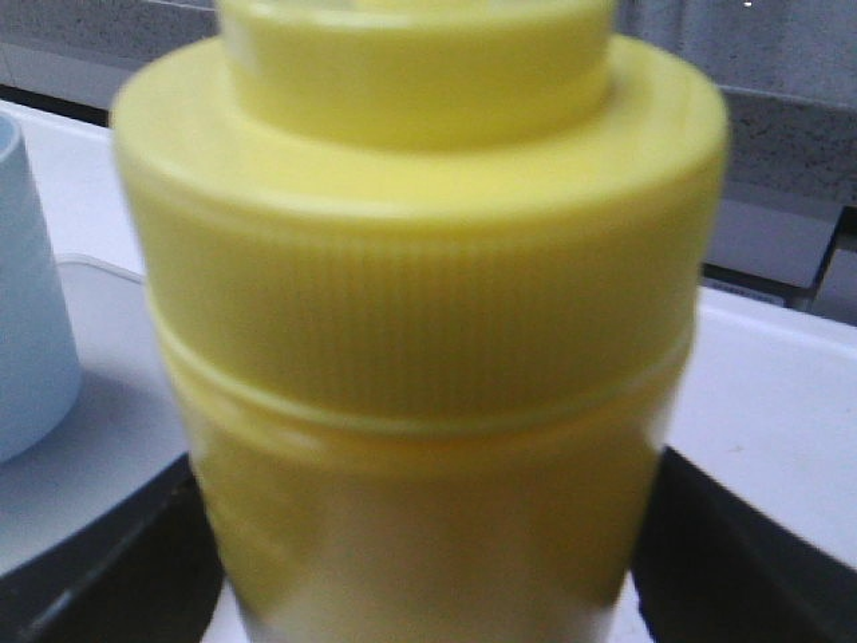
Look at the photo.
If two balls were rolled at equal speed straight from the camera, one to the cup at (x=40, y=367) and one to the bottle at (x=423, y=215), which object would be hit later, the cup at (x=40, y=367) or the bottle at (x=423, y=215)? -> The cup
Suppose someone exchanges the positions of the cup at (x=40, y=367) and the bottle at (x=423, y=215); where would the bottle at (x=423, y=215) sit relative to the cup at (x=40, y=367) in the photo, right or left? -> Left
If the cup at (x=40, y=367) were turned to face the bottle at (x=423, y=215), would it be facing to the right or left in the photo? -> Right
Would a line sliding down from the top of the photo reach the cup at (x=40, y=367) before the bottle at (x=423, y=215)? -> No
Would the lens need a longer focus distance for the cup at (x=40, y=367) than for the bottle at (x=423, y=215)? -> Yes
